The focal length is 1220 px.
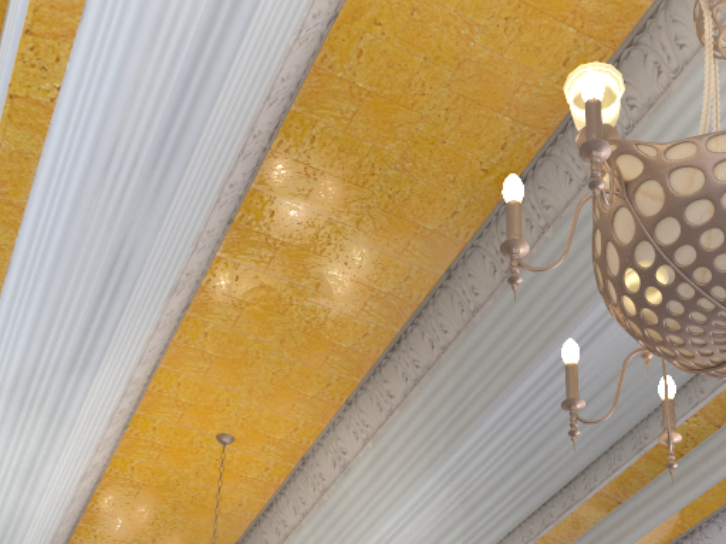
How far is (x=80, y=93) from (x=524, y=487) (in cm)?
264

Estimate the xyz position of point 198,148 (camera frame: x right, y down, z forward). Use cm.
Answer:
(-53, -37, 439)

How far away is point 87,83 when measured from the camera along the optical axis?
405 cm

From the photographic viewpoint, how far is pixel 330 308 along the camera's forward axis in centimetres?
569

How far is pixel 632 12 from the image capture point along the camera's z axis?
443 centimetres

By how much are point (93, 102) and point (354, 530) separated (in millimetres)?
2940

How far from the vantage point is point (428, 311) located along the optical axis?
5580 mm

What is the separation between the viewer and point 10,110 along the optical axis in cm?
380

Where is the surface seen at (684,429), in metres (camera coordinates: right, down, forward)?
(1.26, 0.58, 4.76)

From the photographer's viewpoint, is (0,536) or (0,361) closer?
(0,361)

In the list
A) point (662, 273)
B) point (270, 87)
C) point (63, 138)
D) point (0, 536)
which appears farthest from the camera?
point (0, 536)

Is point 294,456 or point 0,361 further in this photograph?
point 294,456

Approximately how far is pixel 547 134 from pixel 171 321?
6.25 ft

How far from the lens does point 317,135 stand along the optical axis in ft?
16.2

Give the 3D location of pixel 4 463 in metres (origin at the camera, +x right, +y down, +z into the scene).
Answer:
(-1.67, 0.89, 5.90)

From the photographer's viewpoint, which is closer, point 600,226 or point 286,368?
point 600,226

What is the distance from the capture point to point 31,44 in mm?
3628

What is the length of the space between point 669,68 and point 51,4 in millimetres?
1981

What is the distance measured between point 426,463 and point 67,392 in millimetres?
1617

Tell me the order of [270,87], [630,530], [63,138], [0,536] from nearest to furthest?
[63,138] < [270,87] < [630,530] < [0,536]

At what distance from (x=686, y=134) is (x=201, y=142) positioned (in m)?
1.61

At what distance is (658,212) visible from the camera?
2.34m

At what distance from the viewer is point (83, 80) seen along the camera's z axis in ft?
13.2
